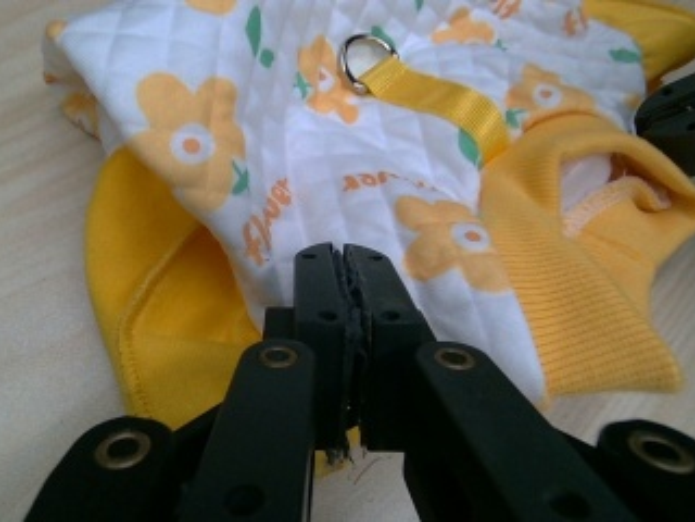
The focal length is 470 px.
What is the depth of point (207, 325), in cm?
10.3
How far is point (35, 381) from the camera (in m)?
0.109
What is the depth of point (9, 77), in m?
0.148
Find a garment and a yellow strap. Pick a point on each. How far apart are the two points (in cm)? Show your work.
Garment: at (268, 164), depth ~ 11.0 cm
Yellow strap: at (411, 90), depth ~ 15.3 cm
Gap across the image ~ 5.5 cm
Depth gap = 15.3 - 11.0 = 4.3 cm
Straight-line distance = sqrt(gap across the image**2 + depth gap**2) = sqrt(5.5**2 + 4.3**2) = 7.0 cm
